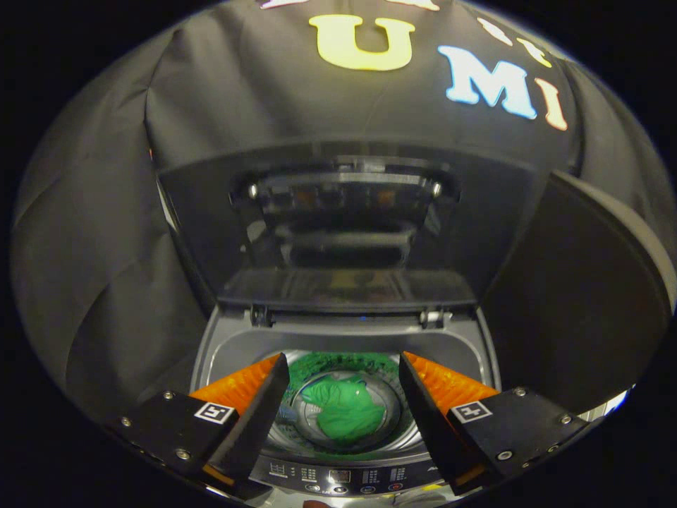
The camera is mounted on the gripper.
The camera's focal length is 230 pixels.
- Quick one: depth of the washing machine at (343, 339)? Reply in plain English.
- The washing machine at (343, 339) appears at a camera distance of 27.5 cm.
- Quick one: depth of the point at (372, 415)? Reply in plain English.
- Relative to the camera, the point at (372, 415) sits at a depth of 19.5 cm.
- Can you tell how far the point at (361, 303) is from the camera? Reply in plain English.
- The range from the camera to the point at (361, 303) is 29.1 cm.
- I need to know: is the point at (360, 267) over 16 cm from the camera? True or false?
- true
